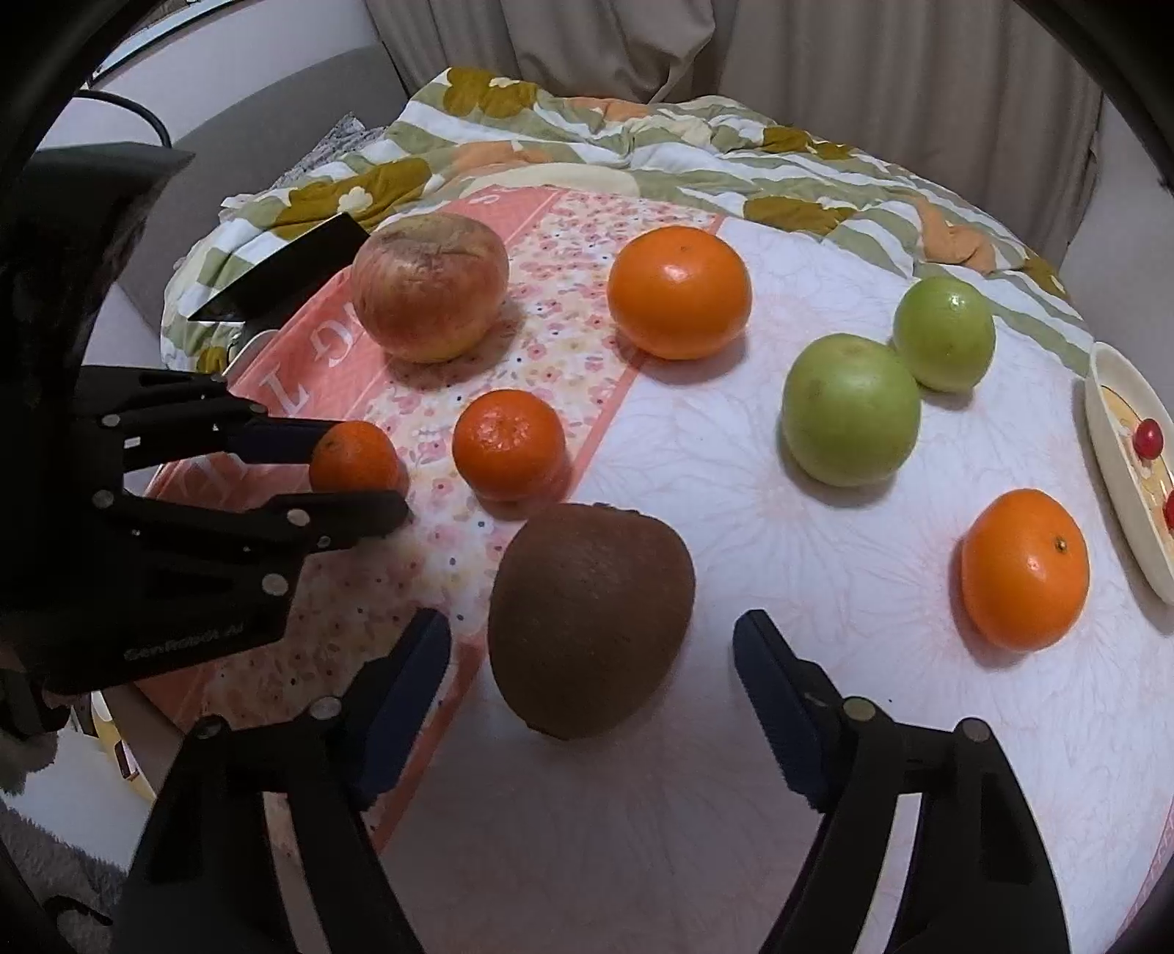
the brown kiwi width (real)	5 cm
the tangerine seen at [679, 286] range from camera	14 cm
